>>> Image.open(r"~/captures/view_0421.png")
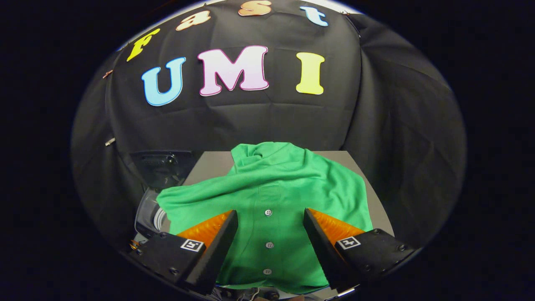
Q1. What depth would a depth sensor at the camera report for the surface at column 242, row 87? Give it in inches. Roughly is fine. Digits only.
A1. 24

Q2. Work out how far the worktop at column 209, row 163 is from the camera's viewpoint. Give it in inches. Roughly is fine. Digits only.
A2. 12

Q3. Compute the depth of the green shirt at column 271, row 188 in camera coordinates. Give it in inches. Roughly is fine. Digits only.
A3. 7

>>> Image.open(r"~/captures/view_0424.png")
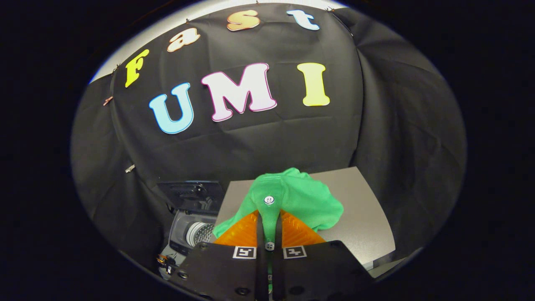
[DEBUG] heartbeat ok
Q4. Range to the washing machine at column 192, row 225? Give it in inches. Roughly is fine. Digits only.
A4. 21

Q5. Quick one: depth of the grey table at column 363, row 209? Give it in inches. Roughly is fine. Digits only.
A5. 9

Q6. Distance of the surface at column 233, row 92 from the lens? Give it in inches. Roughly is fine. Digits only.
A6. 25

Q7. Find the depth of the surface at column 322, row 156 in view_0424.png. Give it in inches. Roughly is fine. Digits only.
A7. 35

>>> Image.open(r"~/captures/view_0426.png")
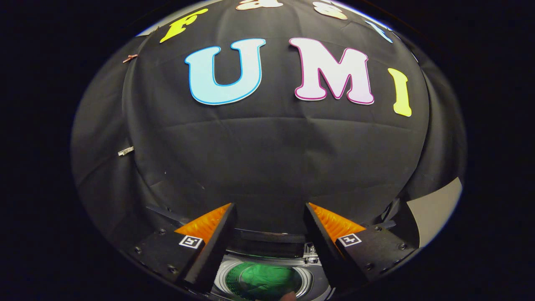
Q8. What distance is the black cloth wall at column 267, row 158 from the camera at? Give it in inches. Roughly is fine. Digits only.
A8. 21

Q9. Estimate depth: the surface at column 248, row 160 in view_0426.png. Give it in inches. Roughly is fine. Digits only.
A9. 21

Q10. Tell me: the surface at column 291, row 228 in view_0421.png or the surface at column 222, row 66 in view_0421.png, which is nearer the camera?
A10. surface at column 291, row 228 in view_0421.png

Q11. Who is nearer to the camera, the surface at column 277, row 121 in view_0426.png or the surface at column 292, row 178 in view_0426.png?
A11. surface at column 277, row 121 in view_0426.png

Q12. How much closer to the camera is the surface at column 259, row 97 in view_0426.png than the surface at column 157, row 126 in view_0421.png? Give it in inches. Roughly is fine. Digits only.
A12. 7

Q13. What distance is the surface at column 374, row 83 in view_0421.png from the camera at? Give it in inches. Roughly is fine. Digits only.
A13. 19

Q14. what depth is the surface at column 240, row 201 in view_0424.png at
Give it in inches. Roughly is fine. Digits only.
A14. 13

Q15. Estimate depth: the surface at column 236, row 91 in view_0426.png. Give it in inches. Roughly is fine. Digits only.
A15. 17

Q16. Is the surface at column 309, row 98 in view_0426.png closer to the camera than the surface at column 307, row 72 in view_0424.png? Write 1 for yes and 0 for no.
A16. 1

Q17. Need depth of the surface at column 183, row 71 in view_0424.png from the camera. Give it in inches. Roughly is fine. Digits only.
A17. 20

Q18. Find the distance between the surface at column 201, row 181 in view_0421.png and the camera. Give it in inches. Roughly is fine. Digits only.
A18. 10

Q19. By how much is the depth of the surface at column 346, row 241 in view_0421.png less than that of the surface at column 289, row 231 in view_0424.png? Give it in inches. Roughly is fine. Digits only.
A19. 1

